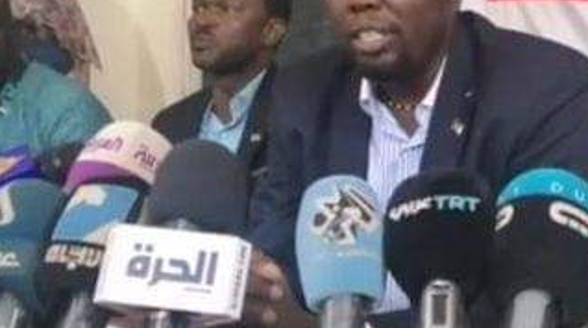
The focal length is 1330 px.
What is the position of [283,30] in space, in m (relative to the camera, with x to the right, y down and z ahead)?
(-0.02, -0.28, 2.78)

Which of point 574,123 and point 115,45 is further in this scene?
point 115,45

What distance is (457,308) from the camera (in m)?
1.11

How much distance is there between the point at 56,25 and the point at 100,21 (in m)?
0.42

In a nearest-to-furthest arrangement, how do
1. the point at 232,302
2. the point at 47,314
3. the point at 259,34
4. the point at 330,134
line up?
the point at 232,302 < the point at 47,314 < the point at 330,134 < the point at 259,34

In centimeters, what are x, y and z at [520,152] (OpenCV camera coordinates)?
(26, -1, 154)

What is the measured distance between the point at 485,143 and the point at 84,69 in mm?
1829

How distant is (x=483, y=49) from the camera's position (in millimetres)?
1674

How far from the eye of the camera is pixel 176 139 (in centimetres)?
265

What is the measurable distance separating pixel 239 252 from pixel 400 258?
0.46ft

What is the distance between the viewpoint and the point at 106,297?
3.80ft

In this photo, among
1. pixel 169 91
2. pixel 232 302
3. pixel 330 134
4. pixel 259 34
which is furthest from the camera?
pixel 169 91

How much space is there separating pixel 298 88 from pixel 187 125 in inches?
37.7

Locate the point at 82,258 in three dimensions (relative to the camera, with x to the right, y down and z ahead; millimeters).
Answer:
(-206, 92, 1322)

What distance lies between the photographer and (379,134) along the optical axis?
5.54ft

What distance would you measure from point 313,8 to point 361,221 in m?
1.94

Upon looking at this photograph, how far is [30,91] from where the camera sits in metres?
2.69

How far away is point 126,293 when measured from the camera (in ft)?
3.78

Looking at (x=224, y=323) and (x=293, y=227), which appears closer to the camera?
(x=224, y=323)

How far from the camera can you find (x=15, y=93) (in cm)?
269

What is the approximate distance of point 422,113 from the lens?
169cm

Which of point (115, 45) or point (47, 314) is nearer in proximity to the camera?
point (47, 314)

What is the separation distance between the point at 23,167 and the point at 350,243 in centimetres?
60
